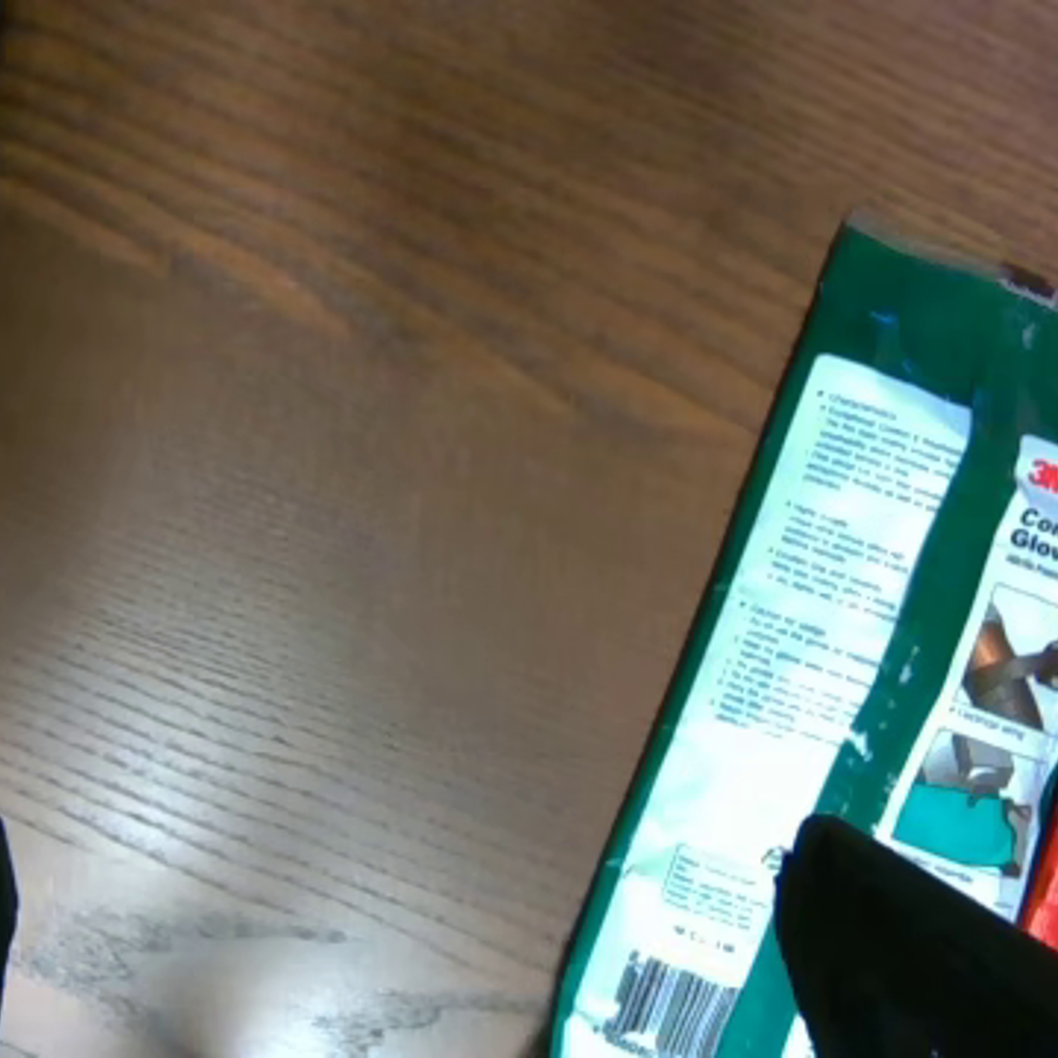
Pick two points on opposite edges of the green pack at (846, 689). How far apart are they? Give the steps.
Actual size ≈ 12.2 cm
Edge pixels: (691, 631), (1056, 769)
Size in pixels = sqrt((1056 - 691)^2 + (769 - 631)^2) = 390 px
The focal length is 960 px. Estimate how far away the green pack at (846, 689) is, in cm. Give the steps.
Depth = focal length * actual size / size in pixels = 960 * 12.2 / 390 = 30.0 cm
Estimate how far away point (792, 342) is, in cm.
29.7
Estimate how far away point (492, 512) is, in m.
0.298
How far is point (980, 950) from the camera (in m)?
0.066
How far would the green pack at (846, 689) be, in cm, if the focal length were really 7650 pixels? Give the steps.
Depth = focal length * actual size / size in pixels = 7650 * 12.2 / 390 = 239.3 cm
